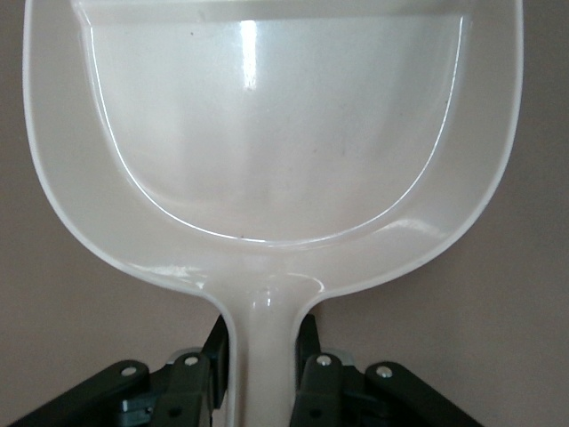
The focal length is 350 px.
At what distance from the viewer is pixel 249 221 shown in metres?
0.205

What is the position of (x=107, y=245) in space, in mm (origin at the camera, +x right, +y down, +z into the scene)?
(-80, 13, 151)

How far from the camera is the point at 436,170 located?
19.1 centimetres

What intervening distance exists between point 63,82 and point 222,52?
87 mm

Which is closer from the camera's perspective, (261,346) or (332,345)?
(261,346)

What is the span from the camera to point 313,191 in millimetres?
205

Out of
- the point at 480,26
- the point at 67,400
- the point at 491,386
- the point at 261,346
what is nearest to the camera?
the point at 67,400

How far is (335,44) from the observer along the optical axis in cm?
19.9

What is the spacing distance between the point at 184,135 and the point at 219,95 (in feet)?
0.103

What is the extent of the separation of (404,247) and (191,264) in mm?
103

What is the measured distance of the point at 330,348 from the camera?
0.214 metres

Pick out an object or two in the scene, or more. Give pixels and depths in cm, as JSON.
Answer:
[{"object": "beige dustpan", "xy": [267, 151], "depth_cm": 20.5}]

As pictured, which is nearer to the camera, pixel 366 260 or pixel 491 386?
pixel 366 260

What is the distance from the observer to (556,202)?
197 millimetres

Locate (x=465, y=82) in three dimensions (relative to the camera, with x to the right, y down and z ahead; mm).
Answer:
(98, -74, 188)

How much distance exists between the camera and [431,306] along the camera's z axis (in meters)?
0.208

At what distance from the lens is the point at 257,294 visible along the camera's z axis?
0.160 m
